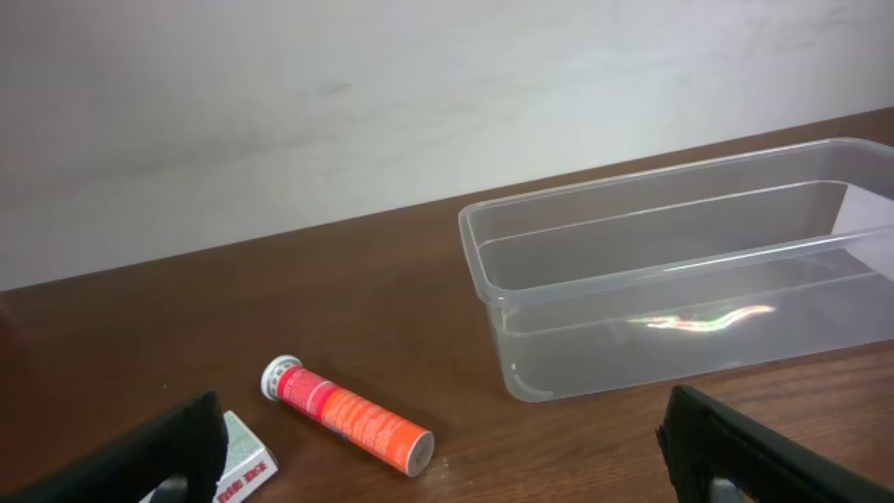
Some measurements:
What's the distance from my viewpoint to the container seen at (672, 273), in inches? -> 9.7
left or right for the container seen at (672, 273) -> right
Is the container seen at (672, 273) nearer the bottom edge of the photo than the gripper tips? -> no
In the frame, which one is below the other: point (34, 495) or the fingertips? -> point (34, 495)
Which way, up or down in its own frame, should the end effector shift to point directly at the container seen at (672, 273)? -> down
